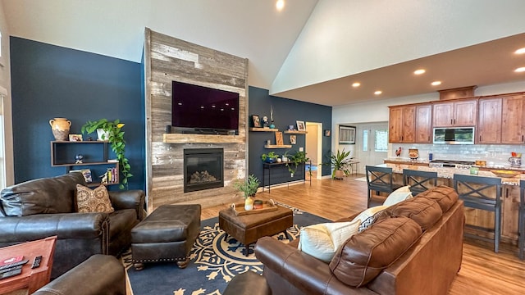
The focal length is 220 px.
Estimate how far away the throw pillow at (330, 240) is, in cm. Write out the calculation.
Endpoints: (299, 235), (357, 232)
Real span ≈ 37.2 cm
Span in pixels = √((357 − 299)² + (235 − 232)²) = 58 px
Depth = focal length × real span / span in pixels = 220 × 37.2 / 58 = 141.1 cm
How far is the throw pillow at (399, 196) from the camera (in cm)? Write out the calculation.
Endpoints: (382, 204), (411, 192)
Real span ≈ 31.9 cm
Span in pixels = √((411 − 382)² + (204 − 192)²) = 31 px
Depth = focal length × real span / span in pixels = 220 × 31.9 / 31 = 226.4 cm
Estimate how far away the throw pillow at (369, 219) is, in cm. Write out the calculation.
Endpoints: (357, 231), (388, 206)
Real span ≈ 30.2 cm
Span in pixels = √((388 − 357)² + (231 − 206)²) = 40 px
Depth = focal length × real span / span in pixels = 220 × 30.2 / 40 = 166.1 cm
